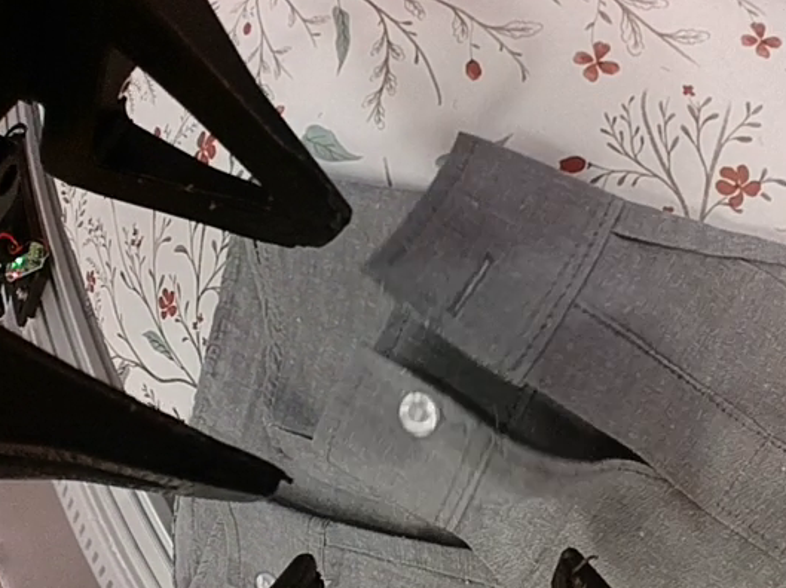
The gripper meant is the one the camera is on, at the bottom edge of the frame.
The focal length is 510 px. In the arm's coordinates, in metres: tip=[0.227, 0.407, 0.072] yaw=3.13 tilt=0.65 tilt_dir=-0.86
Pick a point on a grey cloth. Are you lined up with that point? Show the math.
Grey cloth: at (734, 357)
Going straight down, the gripper lands at: (514, 500)
Error right in the picture ≈ 0.062 m
Error up in the picture ≈ 0.041 m
Picture right, in the arm's axes = (cos(yaw), sin(yaw)) = (cos(3.13), sin(3.13)) = (-1.000, 0.012)
Picture up, in the arm's axes = (-sin(yaw), cos(yaw)) = (-0.012, -1.000)
Move = error right × picture right + error up × picture up = 0.062 × (-1.000, 0.012) + 0.041 × (-0.012, -1.000) = (-0.062, -0.040) m
Target = tip + move = (0.227, 0.407) + (-0.062, -0.040) = (0.165, 0.367) m
Distance to move = √((-0.062)² + (-0.040)²) = 0.074 m
Lined up (within 0.02 m)? 0.074 ≥ 0.02, so no
